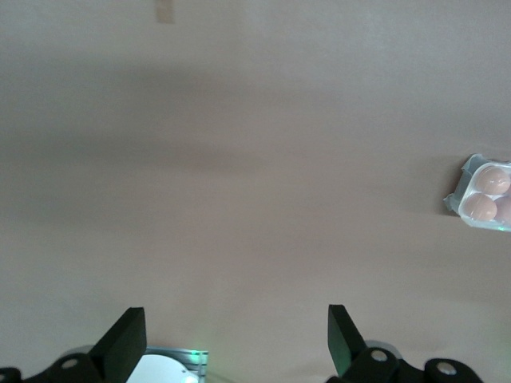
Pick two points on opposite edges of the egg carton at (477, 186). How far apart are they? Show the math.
Real size: about 11.6 cm
Edges: (477, 154), (477, 227)
Apparent size = 227 - 154 = 73 px
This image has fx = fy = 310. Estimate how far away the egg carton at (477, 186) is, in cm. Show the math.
Distance from the camera = focal length * real size / apparent size = 310 * 11.6 / 73 = 49.3 cm
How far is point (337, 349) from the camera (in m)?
0.131
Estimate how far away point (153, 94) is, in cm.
44.0
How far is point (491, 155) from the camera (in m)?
0.488
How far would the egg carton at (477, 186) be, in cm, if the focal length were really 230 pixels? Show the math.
Distance from the camera = focal length * real size / apparent size = 230 * 11.6 / 73 = 36.5 cm
